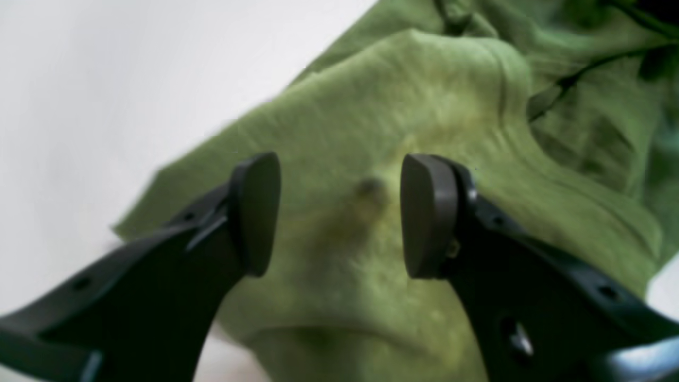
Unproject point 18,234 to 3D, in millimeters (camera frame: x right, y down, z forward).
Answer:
(-222, 28, 192)

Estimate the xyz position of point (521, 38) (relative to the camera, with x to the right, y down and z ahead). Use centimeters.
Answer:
(10.9, -9.6, 17.6)

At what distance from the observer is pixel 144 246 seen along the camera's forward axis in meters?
0.061

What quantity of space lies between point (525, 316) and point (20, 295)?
287 mm

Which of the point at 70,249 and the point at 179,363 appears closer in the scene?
the point at 179,363

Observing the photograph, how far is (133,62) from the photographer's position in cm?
19.0

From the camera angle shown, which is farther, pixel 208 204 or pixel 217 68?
pixel 217 68

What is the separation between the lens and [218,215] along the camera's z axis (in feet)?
0.263

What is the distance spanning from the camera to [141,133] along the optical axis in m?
0.186

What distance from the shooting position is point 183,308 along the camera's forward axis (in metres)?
0.068

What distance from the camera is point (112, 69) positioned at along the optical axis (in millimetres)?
192

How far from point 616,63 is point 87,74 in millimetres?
342

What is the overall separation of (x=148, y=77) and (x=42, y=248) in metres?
0.134

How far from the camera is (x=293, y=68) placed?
18.1 centimetres

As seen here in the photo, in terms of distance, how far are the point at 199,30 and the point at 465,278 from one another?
0.695ft

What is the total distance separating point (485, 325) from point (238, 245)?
0.073m

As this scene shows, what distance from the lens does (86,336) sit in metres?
0.047

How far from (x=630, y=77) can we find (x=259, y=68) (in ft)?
0.746

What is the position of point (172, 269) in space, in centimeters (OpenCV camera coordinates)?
(-3.9, 1.7, 6.4)

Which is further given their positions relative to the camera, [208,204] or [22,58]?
[22,58]

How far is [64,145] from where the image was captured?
0.194 m
